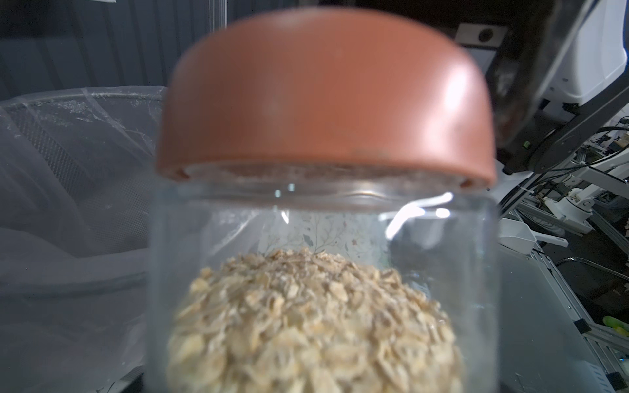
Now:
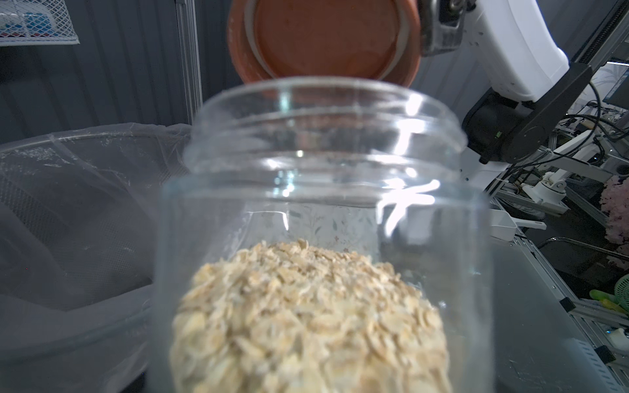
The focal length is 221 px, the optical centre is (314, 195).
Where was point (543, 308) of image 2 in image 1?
[556, 327]
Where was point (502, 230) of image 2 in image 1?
[519, 242]
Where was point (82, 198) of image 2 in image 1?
[109, 157]
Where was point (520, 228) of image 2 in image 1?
[538, 242]
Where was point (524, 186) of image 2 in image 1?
[547, 200]
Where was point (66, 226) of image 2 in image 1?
[92, 182]
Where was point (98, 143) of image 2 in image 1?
[128, 103]
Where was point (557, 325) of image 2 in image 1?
[569, 345]
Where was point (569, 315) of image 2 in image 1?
[583, 337]
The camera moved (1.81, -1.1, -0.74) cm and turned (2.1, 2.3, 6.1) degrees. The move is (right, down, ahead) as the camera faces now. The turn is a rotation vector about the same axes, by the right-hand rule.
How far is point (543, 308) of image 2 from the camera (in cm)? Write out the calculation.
Same point in image 1: (556, 327)
Lens distortion: small, but non-square pixels can throw off triangulation
Estimated depth ≈ 60.0 cm
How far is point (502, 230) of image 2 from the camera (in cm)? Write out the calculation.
Same point in image 1: (519, 242)
Lens distortion: small
With the camera's turn undone = (519, 242) rotated by (-2.1, -2.3, -6.1) degrees = (508, 228)
Parallax in x = 508 − 502 = 6 px, too small to triangulate
Estimated depth ≈ 78.4 cm
